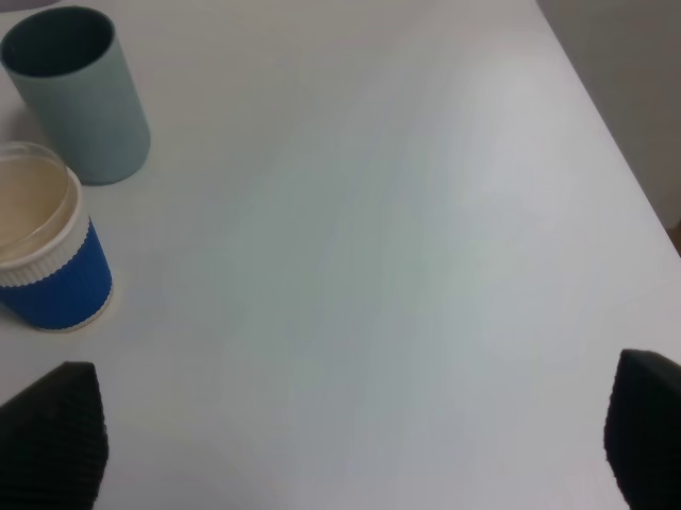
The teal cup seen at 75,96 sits 388 mm from the camera.
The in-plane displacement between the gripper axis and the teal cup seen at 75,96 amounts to 161 mm to the left and 16 mm up.
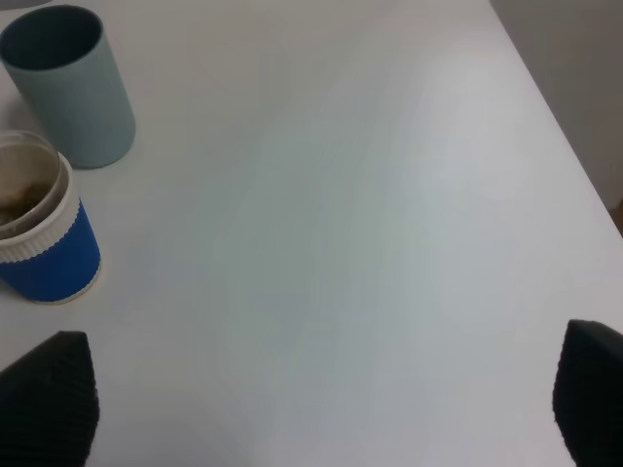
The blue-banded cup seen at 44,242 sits 327 mm from the camera.
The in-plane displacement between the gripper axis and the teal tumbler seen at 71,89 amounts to 160 mm to the left and 15 mm up.
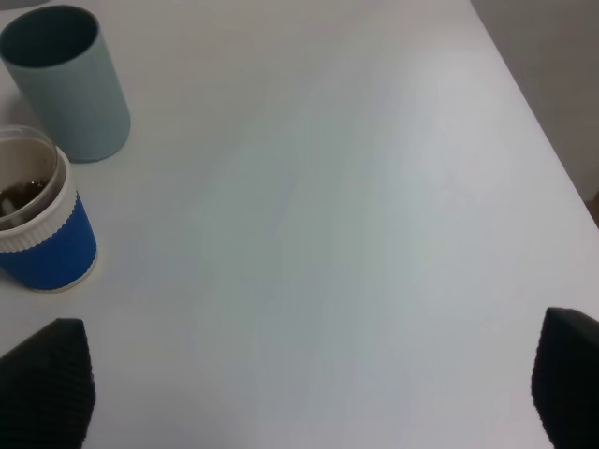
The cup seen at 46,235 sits 331 mm from the camera.
